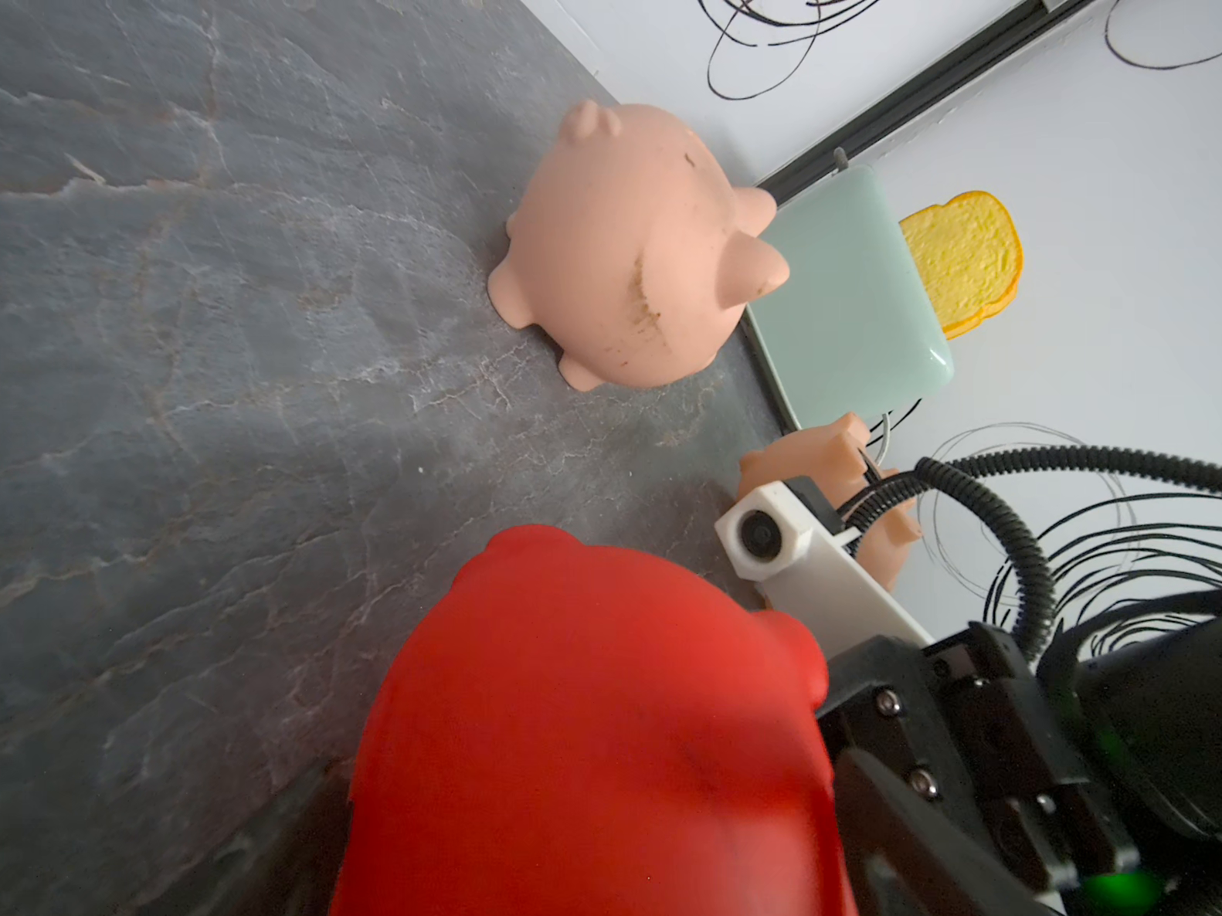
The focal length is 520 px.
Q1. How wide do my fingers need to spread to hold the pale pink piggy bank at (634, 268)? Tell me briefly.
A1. Looks like 10.5 cm.

